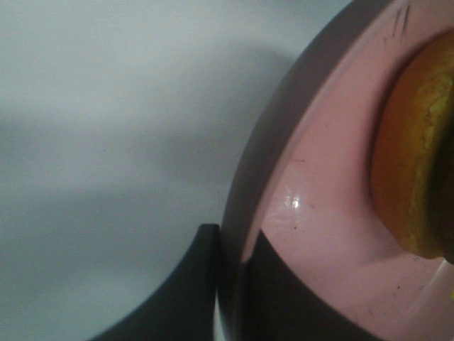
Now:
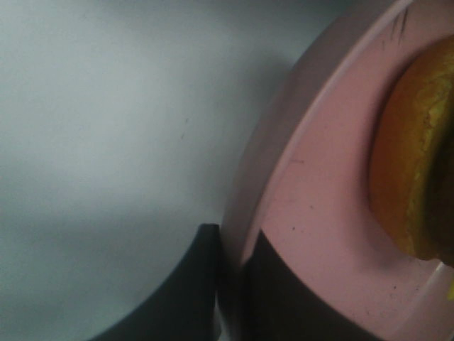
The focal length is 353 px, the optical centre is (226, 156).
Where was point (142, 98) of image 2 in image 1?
[274, 39]
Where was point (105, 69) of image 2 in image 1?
[251, 25]
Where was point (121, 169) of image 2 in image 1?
[270, 96]
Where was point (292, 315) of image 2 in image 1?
on the gripper
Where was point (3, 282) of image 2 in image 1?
[222, 186]
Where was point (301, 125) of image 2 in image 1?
moved
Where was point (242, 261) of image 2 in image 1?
on the gripper
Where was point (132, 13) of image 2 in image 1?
out of view
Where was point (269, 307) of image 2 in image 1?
on the gripper
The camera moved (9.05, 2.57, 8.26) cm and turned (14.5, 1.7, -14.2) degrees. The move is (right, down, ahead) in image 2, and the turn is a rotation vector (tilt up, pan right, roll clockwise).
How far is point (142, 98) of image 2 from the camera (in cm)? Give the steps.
In image 1: (274, 39)
Lens distortion: small
Corrected for the turn = (274, 39) rotated by (-14.5, -1.7, 14.2) degrees = (277, 145)
Shift in x = 277 − 142 = 135 px
Pixels from centre = 277 − 226 = 51 px
Depth = (focal length × move right − pixels from centre × move ahead) / shift = (353 × 9.05 − 51 × 8.26) / 135 = (3194.65 − 421.26) / 135 = 2773.39 / 135 = 20.5 cm
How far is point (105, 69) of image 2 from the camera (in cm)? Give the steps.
In image 1: (251, 25)
Lens distortion: small
Corrected for the turn = (251, 25) rotated by (-14.5, -1.7, 14.2) degrees = (258, 127)
Shift in x = 258 − 105 = 153 px
Pixels from centre = 258 − 226 = 32 px
Depth = (focal length × move right − pixels from centre × move ahead) / shift = (353 × 9.05 − 32 × 8.26) / 153 = (3194.65 − 264.32) / 153 = 2930.33 / 153 = 19.2 cm
